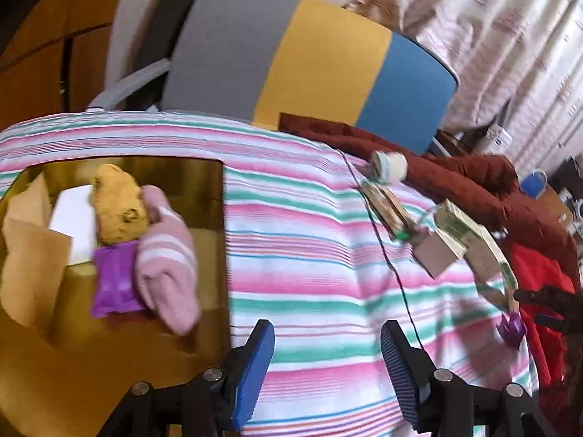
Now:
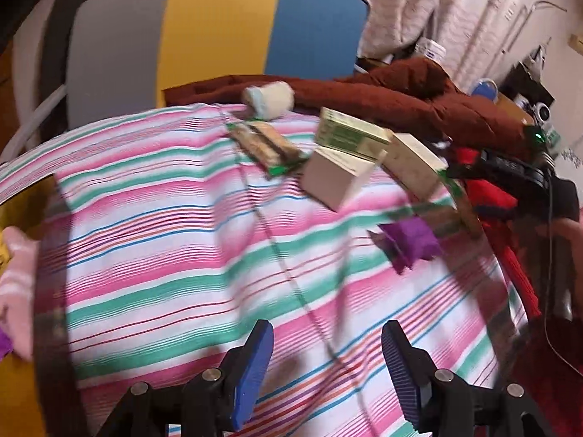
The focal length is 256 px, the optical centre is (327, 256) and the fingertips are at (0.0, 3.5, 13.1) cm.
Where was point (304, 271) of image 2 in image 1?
[418, 316]
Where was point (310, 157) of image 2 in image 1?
[429, 234]
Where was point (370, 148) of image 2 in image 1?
[468, 239]
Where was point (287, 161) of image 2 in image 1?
[407, 230]
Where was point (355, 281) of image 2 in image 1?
[447, 332]
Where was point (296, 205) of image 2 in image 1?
[413, 267]
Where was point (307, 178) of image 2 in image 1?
[421, 249]
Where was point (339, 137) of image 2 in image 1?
[453, 226]
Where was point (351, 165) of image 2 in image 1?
[456, 249]
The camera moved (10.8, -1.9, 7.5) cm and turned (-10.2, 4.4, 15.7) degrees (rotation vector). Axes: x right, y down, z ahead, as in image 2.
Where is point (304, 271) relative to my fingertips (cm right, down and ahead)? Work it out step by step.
In image 1: (418, 316)
Lens distortion: too large to triangulate
Depth by eye: about 20.4 cm
Right of the camera = (x - centre x) * depth / focal length = (304 - 327) * 20.4 / 256 = -1.8 cm
Down from the camera = (y - centre y) * depth / focal length = (271 - 256) * 20.4 / 256 = 1.2 cm
From the fingertips = (right, down, depth) - fingertips = (-1.8, 1.2, 20.4) - (0.0, 3.5, 13.1) = (-1.8, -2.3, 7.3) cm
Between the fingers? no
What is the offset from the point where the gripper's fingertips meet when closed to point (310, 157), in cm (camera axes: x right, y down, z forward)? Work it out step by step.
In image 1: (429, 234)
Lens distortion: too large to triangulate
Depth by eye: about 23.7 cm
Right of the camera: about -1.6 cm
Down from the camera: about -9.7 cm
From the fingertips = (right, down, depth) - fingertips = (-1.6, -9.7, 23.7) - (0.0, 3.5, 13.1) = (-1.6, -13.2, 10.6) cm
Between the fingers? no
